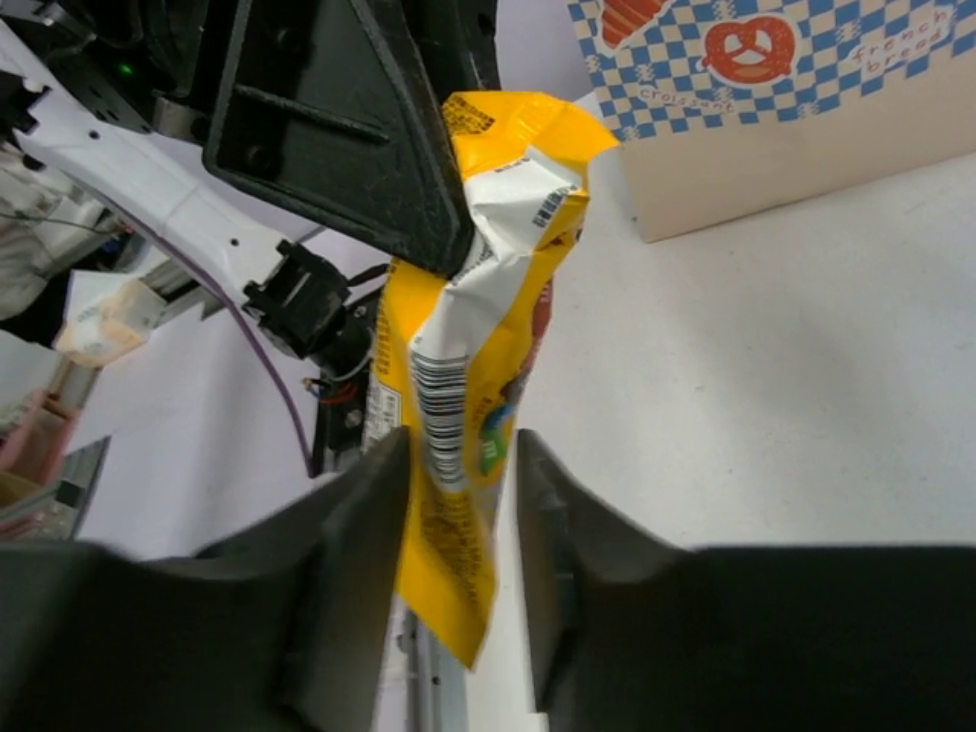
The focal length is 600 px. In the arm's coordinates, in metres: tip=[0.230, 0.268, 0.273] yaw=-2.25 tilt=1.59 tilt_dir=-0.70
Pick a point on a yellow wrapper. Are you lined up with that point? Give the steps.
Yellow wrapper: pixel (459, 342)
Going straight down, the gripper lands at: (463, 441)
Error right in the picture ≈ 0.016 m
Error up in the picture ≈ 0.000 m
Picture right, in the arm's axes = (cos(yaw), sin(yaw)) = (cos(-2.25), sin(-2.25)) = (-0.628, -0.778)
Picture up, in the arm's axes = (-sin(yaw), cos(yaw)) = (0.778, -0.628)
Move = error right × picture right + error up × picture up = 0.016 × (-0.628, -0.778) + 0.000 × (0.778, -0.628) = (-0.010, -0.012) m
Goal = tip + move = (0.230, 0.268) + (-0.010, -0.012) = (0.220, 0.256) m
Distance to move = √((-0.010)² + (-0.012)²) = 0.016 m
Lined up (within 0.02 m)? 0.016 < 0.02, so yes
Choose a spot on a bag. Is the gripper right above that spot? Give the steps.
Bag: pixel (748, 105)
Going straight down, the gripper lands at: (463, 441)
Error right in the picture ≈ 0.134 m
Error up in the picture ≈ 0.313 m
Picture right, in the arm's axes = (cos(yaw), sin(yaw)) = (cos(-2.25), sin(-2.25)) = (-0.628, -0.778)
Picture up, in the arm's axes = (-sin(yaw), cos(yaw)) = (0.778, -0.628)
Move = error right × picture right + error up × picture up = 0.134 × (-0.628, -0.778) + 0.313 × (0.778, -0.628) = (0.159, -0.301) m
Goal = tip + move = (0.230, 0.268) + (0.159, -0.301) = (0.389, -0.033) m
Distance to move = √(0.159² + (-0.301)²) = 0.340 m
Lined up (within 0.02 m)? 0.340 ≥ 0.02, so no
